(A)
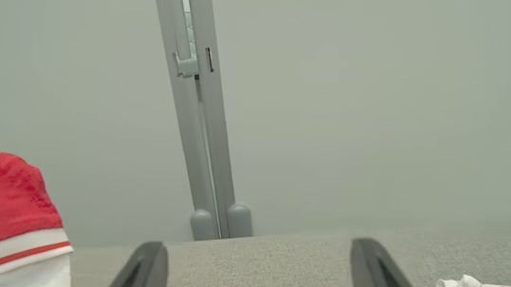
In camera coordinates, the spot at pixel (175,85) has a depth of 0.688 m.
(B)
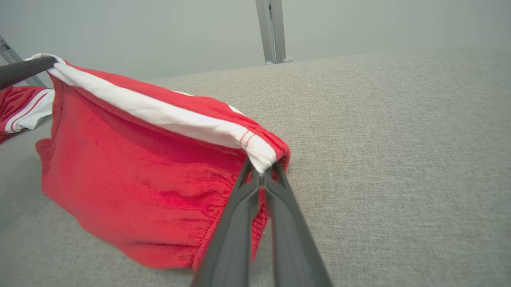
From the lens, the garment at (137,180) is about 0.171 m away.
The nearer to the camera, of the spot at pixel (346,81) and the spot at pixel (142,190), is the spot at pixel (142,190).
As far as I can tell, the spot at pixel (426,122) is 0.183 m from the camera.
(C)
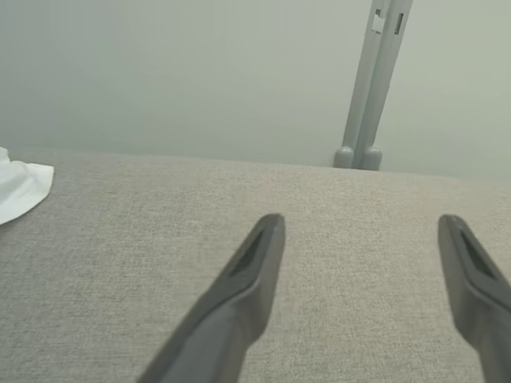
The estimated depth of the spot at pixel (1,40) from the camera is 0.612 m.
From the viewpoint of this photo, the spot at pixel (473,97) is 0.684 m away.
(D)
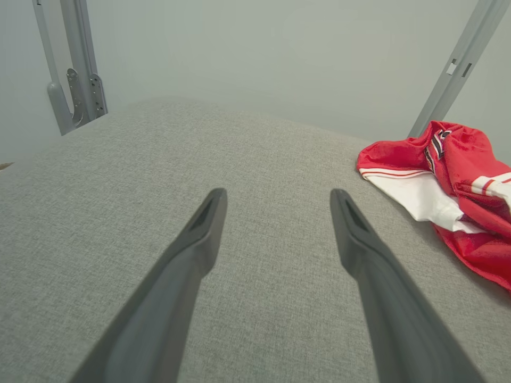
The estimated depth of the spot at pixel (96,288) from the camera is 0.177 m.
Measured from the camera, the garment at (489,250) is 0.206 m away.
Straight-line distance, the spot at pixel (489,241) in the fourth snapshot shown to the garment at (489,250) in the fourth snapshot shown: 0.014 m.
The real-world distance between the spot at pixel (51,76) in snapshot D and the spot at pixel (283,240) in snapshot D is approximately 0.739 m.
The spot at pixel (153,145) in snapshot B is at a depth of 0.179 m.
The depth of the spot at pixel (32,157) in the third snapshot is 0.394 m.
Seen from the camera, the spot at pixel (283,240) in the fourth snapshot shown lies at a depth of 0.222 m.
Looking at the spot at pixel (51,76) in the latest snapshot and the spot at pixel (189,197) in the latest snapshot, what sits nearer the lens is the spot at pixel (189,197) in the latest snapshot.
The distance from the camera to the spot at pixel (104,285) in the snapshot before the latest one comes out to 0.255 m.
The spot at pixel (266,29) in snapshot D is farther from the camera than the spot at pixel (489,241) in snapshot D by 0.391 m.
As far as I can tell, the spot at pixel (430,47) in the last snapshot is 0.557 m from the camera.
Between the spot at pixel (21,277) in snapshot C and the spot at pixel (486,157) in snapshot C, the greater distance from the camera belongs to the spot at pixel (486,157) in snapshot C.
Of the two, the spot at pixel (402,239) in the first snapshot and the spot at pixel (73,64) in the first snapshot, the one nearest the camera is the spot at pixel (402,239) in the first snapshot.
